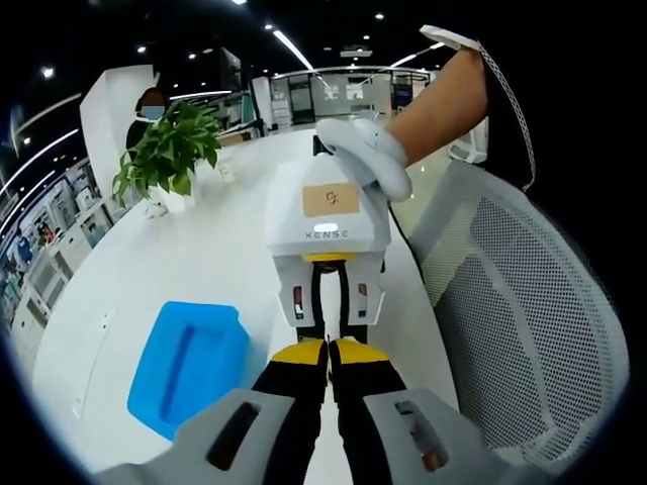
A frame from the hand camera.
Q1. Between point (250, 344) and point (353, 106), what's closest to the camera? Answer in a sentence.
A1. From the camera's viewpoint, the closer of point (250, 344) and point (353, 106) is point (250, 344).

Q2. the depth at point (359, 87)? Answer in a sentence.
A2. The distance between the lens and point (359, 87) is 16.3 ft.

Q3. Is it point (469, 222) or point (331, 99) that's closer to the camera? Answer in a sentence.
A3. Of point (469, 222) and point (331, 99), the camera is closer to point (469, 222).

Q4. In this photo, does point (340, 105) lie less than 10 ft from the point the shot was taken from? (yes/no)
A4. No.

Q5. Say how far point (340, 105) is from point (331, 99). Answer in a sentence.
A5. The real-world distance between point (340, 105) and point (331, 99) is approximately 1.1 ft.

